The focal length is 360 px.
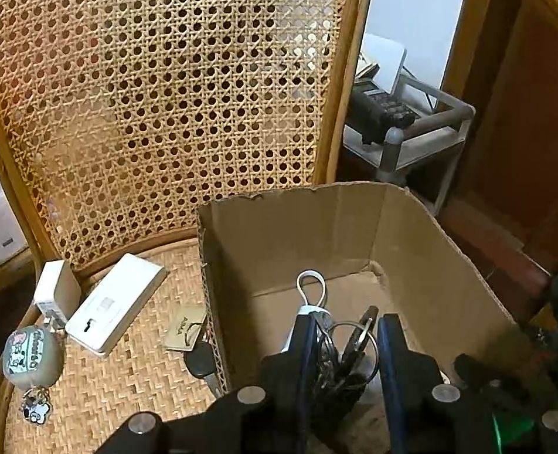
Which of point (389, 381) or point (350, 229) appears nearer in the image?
point (389, 381)

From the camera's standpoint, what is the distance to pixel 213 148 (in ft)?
1.141

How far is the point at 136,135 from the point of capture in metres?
0.317

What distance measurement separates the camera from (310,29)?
30.7 centimetres

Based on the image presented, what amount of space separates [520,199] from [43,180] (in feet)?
3.751

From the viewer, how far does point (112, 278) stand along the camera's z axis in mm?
329

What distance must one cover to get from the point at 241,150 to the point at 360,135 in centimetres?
43.4

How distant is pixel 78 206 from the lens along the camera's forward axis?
31.6cm

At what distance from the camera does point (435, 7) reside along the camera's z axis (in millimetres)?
752

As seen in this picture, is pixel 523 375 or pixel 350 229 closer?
pixel 523 375

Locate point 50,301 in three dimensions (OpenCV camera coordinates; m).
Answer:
(-0.210, 0.063, 0.274)

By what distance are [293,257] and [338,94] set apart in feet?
0.545

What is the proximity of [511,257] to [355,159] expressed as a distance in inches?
27.06

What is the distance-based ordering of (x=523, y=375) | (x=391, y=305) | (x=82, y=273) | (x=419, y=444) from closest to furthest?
(x=419, y=444), (x=523, y=375), (x=391, y=305), (x=82, y=273)

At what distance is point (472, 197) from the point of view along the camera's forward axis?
1.066m

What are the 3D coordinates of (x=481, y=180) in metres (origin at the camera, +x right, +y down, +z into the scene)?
(0.636, -0.151, 1.012)

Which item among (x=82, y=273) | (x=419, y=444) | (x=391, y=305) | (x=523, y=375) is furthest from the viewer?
(x=82, y=273)

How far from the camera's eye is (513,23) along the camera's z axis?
2.353ft

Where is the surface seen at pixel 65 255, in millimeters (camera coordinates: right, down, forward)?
(-223, 27, 325)

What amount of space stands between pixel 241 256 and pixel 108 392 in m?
0.164

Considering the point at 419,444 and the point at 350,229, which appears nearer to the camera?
the point at 419,444

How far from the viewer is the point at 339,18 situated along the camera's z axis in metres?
0.305

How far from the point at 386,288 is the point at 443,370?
0.327ft
